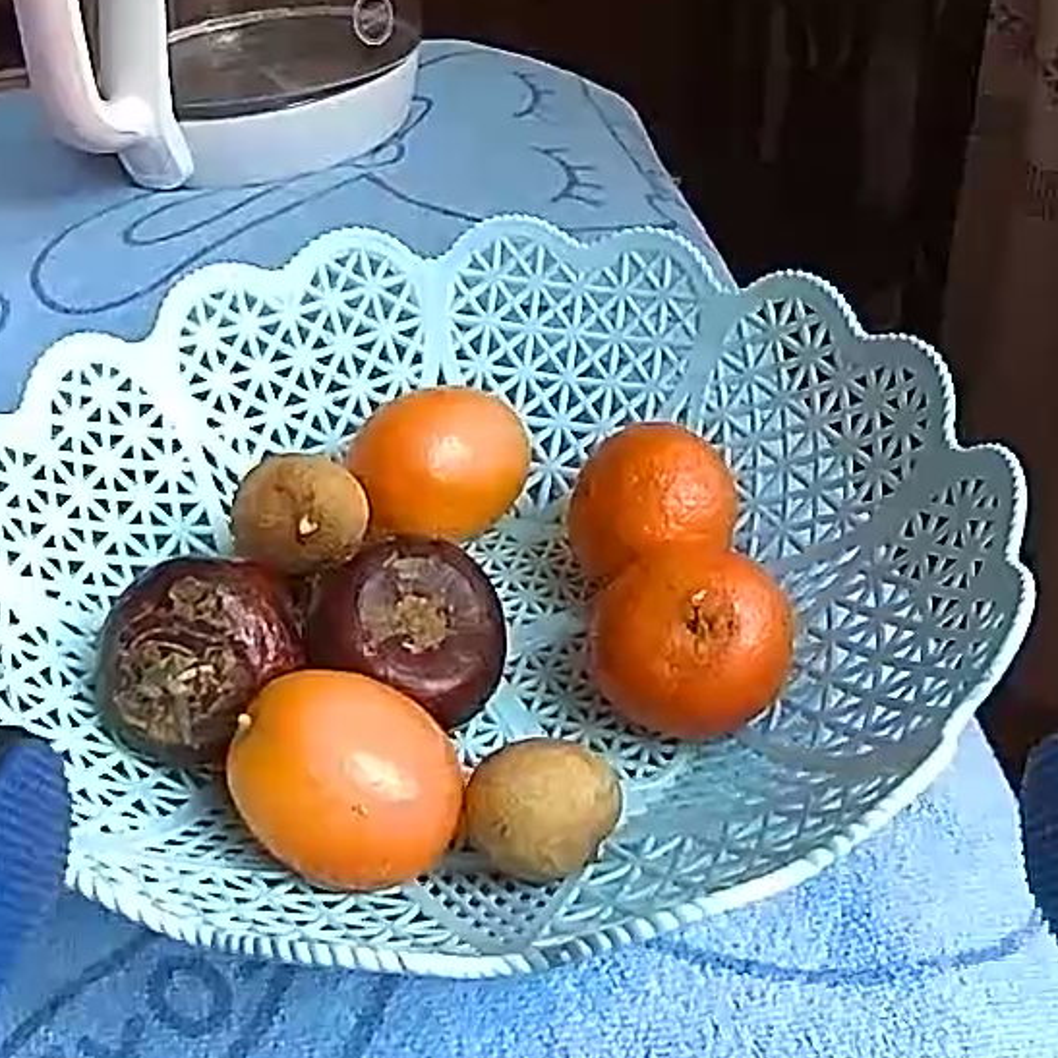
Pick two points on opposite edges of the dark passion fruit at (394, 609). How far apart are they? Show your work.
True span ~ 4.0 cm
Opposite edges: (320, 574), (504, 661)
Span in the image = sqrt((504 - 320)**2 + (661 - 574)**2) = 204 px
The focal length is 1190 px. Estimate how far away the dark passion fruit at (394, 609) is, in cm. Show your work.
Distance from the camera = focal length * true span / span in the image = 1190 * 4.0 / 204 = 23.3 cm
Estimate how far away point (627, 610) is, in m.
0.221
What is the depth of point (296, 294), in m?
0.302
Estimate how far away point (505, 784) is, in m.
0.194
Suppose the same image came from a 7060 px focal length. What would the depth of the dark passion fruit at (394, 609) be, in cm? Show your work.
Distance from the camera = focal length * true span / span in the image = 7060 * 4.0 / 204 = 138.4 cm
